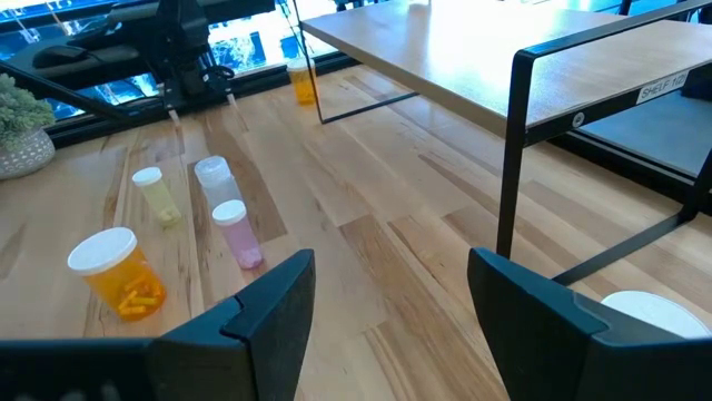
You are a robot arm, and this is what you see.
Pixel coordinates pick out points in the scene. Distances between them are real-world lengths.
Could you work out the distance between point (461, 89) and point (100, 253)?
0.278 m
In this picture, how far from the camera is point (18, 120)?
0.504 m
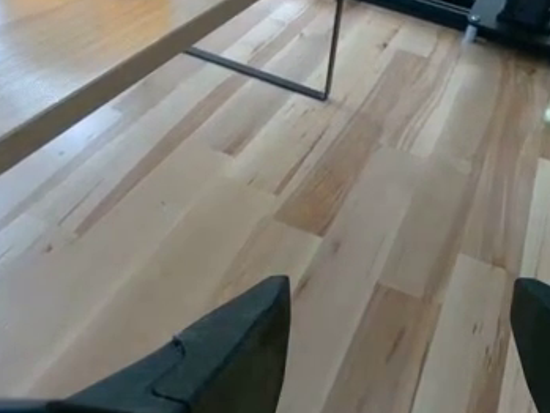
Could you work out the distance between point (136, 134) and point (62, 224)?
0.099 m
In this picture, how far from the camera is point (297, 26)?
0.570 m
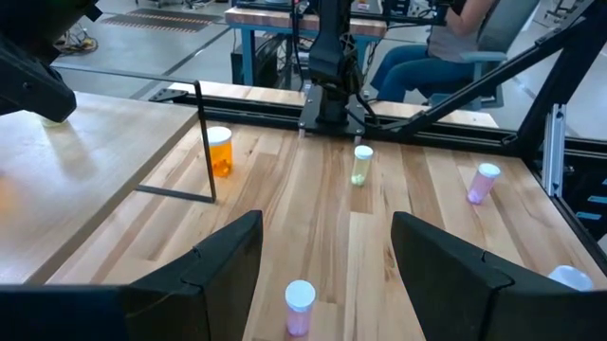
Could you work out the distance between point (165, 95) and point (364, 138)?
0.426 m
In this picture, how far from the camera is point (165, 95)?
0.648 m
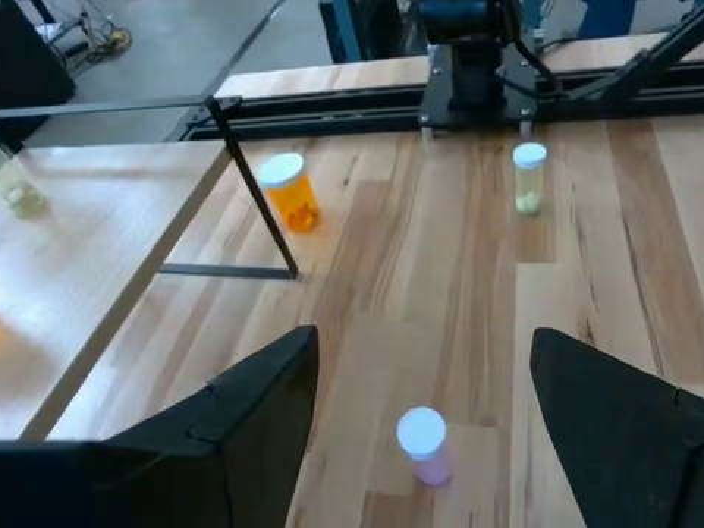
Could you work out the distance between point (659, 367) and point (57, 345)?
0.350 m
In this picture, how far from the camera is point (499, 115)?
0.488 m
